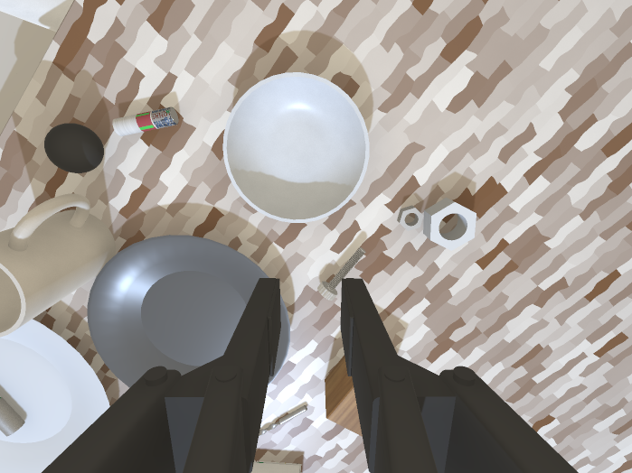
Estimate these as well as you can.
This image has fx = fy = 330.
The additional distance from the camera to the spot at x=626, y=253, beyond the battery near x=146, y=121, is 51 mm.
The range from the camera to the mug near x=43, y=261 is 236 mm.
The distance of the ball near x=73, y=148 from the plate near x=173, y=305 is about 164 mm.
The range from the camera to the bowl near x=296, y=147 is 285 mm.
